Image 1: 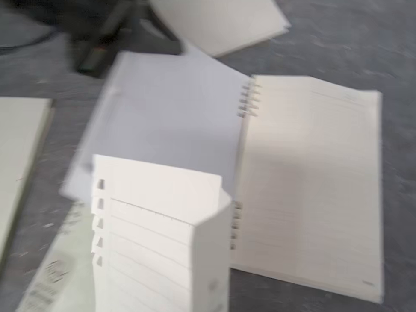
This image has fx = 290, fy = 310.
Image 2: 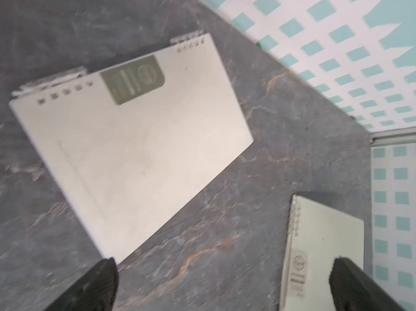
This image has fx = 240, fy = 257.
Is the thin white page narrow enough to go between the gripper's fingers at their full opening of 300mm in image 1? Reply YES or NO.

YES

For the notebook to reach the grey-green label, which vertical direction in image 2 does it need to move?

up

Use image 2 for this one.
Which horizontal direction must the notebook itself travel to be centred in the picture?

right

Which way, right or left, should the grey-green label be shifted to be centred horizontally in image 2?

right

